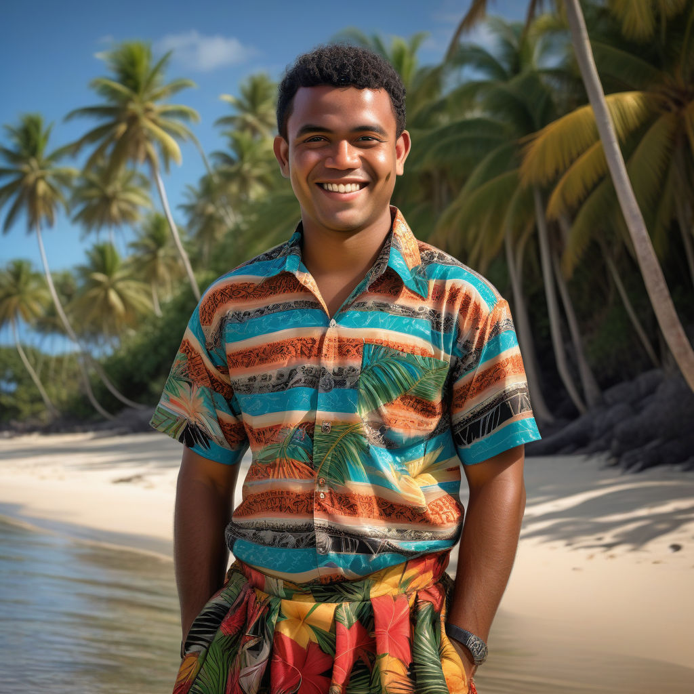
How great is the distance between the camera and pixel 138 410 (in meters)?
31.0

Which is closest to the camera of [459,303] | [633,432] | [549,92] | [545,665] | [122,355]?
[459,303]

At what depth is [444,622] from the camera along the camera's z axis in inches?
63.6

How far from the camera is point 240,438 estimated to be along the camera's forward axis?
182 cm

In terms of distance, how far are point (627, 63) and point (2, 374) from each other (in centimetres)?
3875

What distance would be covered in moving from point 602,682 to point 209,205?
129 feet

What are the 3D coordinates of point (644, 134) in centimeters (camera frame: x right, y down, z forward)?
(443, -317, 1277)

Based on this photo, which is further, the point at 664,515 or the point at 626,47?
the point at 626,47

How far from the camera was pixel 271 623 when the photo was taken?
5.17 ft

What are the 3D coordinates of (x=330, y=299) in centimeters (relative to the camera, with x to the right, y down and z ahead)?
(-3, -10, 172)

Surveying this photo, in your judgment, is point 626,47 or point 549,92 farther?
point 549,92

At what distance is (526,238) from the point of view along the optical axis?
695 inches

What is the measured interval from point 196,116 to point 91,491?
19611 millimetres

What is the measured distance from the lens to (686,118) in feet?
39.5

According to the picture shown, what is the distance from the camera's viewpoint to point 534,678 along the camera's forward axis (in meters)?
4.55

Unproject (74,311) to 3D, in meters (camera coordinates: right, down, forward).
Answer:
(-11.87, -1.55, 37.38)

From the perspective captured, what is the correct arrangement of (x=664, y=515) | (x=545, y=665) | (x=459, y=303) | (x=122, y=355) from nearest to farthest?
(x=459, y=303), (x=545, y=665), (x=664, y=515), (x=122, y=355)

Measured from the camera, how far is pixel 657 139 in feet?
38.3

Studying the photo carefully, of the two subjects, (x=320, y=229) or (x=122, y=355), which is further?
(x=122, y=355)

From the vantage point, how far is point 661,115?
1245cm

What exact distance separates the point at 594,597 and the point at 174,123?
25514mm

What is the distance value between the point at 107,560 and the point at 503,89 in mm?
12738

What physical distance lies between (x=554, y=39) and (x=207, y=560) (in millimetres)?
16566
